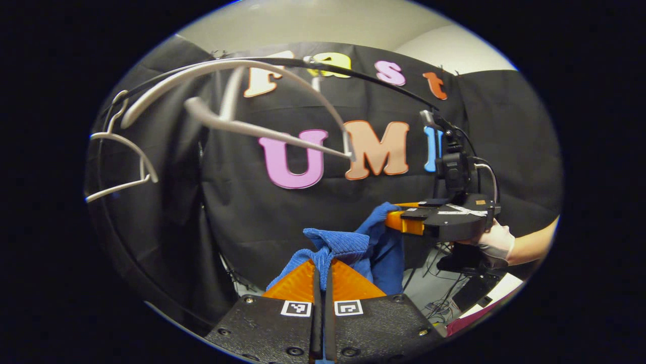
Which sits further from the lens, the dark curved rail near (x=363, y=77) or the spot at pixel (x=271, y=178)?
the spot at pixel (x=271, y=178)
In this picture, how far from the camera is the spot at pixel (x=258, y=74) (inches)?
approx. 23.4 inches
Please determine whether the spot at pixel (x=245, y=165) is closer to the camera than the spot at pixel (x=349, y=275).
no
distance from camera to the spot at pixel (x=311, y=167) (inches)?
approx. 28.5 inches
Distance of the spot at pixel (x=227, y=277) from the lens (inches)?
approx. 28.3 inches
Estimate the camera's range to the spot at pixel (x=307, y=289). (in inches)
approx. 3.3 inches
